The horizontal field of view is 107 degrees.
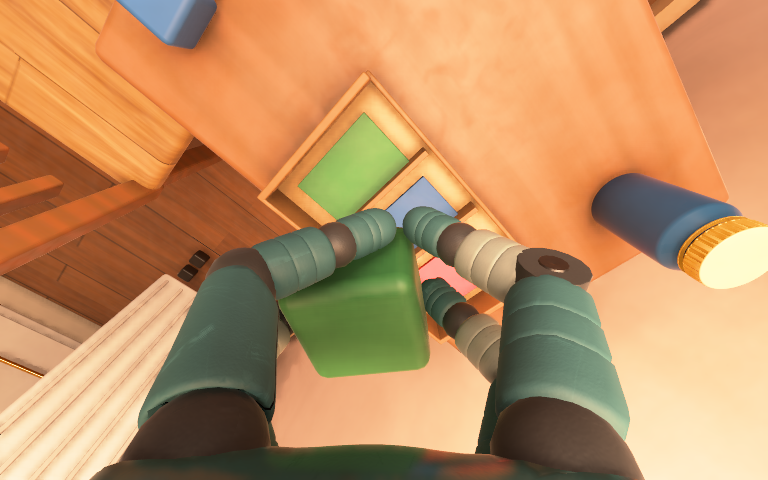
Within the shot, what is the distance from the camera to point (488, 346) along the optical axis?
99 mm

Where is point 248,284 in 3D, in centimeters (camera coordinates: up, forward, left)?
(-1.0, 6.6, 3.1)

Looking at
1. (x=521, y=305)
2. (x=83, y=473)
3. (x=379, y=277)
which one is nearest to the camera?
(x=521, y=305)

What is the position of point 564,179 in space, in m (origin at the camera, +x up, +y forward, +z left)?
(0.069, 0.324, -0.207)

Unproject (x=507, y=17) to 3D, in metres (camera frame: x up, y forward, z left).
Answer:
(0.199, 0.254, -0.111)

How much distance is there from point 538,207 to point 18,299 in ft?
7.217

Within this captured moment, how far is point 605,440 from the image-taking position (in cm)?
3.7

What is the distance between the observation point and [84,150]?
23.45 inches

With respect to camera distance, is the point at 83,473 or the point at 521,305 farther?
the point at 83,473

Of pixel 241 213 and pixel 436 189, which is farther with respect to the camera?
pixel 241 213

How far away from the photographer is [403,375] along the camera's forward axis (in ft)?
2.286

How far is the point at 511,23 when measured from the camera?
0.256 m

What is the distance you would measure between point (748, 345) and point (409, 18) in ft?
1.686

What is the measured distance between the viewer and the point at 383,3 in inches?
9.83

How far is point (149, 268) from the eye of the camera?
133.3cm

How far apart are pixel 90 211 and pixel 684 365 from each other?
3.107 ft

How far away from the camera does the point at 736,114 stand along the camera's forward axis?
51.5cm

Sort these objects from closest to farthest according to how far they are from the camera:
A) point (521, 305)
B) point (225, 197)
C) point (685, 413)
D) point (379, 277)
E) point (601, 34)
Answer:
point (521, 305) < point (379, 277) < point (601, 34) < point (685, 413) < point (225, 197)

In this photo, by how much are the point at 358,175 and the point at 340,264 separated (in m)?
0.229

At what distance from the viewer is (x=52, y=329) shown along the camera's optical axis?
52.89 inches

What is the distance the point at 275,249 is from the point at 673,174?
438mm

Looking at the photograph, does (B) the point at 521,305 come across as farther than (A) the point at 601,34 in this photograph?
No

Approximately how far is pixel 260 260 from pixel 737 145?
0.765 metres
